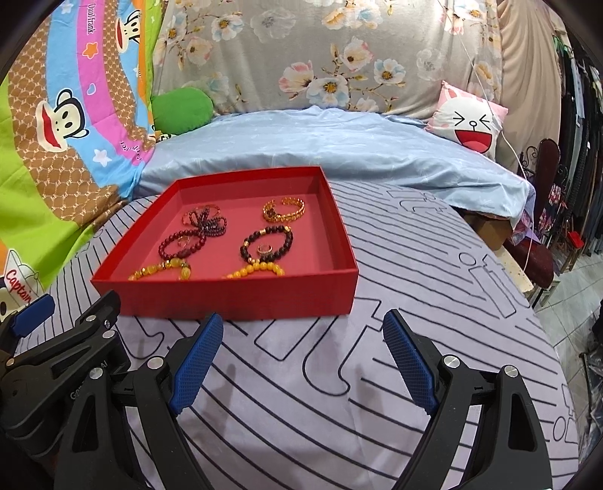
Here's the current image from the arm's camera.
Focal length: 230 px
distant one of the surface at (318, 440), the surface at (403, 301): The surface at (403, 301).
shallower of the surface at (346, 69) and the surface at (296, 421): The surface at (296, 421).
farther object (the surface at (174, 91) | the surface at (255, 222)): The surface at (174, 91).
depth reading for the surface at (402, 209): 33 centimetres.
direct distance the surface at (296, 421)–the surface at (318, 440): 2 centimetres.
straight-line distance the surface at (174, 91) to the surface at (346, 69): 87 centimetres.
